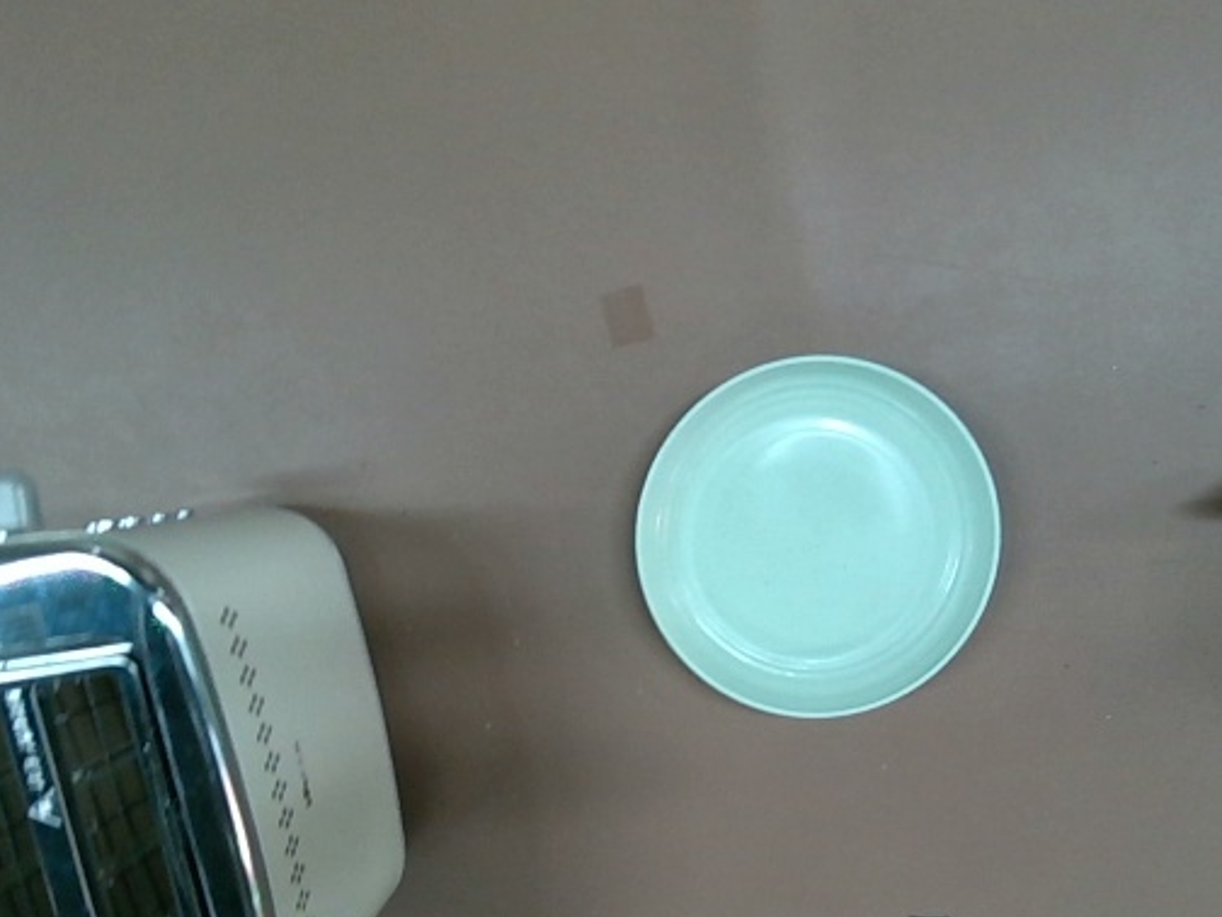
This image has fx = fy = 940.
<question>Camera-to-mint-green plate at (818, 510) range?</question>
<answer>The camera is 0.530 m from the mint-green plate at (818, 510).</answer>
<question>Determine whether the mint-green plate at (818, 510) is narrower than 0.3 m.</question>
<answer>Yes.</answer>
